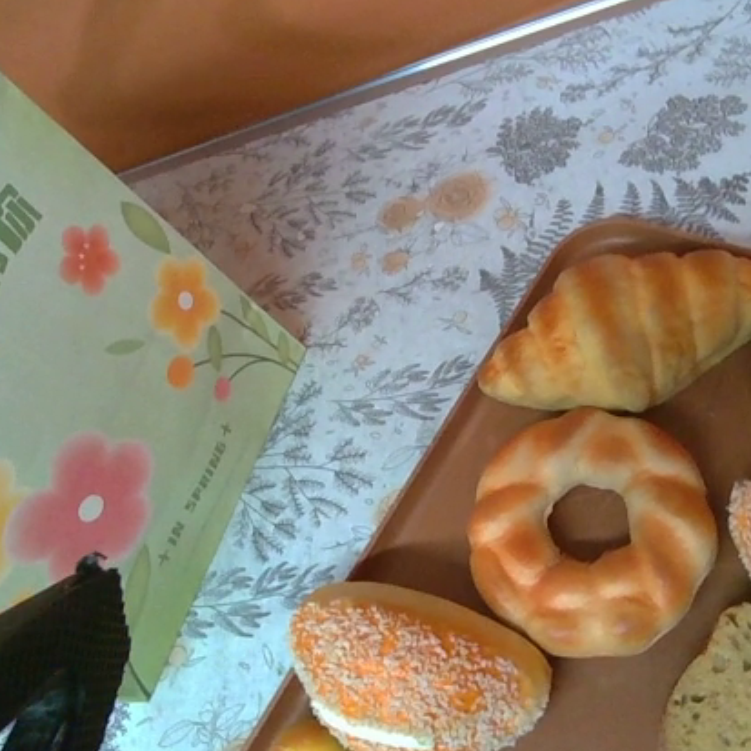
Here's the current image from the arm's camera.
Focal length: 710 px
**Which side of the croissant is its near side to the gripper, left or right, as the camera sees it?**
Left

**Suppose another picture is butted against this photo's left edge. Is the croissant nearer that shared border than the opposite edge?**
No

